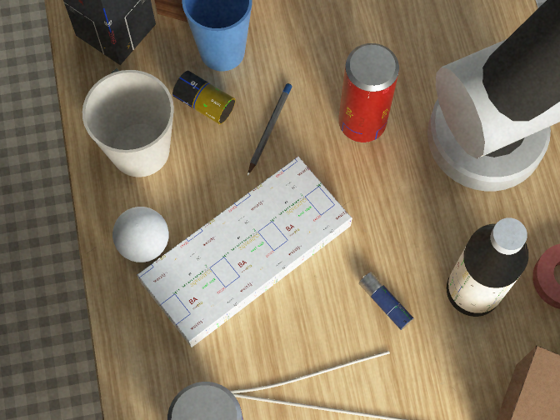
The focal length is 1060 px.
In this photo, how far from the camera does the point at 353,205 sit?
113.1 centimetres

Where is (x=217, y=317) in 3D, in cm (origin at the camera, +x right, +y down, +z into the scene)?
(-6.3, 10.7, 106.1)

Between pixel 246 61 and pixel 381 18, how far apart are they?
0.535 feet

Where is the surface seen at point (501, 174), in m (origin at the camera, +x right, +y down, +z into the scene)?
(0.232, -0.037, 1.105)

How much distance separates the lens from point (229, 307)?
1.065m

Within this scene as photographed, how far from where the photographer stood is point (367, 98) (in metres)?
1.049

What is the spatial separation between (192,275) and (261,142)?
17.1 cm

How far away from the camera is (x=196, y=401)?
3.076ft

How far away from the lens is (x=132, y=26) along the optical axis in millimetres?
1153

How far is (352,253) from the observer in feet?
3.649

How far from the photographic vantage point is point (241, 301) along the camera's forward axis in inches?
42.01

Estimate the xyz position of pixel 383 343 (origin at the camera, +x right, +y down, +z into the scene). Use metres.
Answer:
(0.106, 0.137, 1.080)

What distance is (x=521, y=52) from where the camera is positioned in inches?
35.19

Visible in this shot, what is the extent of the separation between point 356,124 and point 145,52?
0.853 ft

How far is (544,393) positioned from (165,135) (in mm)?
441

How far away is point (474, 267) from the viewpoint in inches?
38.28

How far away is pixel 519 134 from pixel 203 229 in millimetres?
332
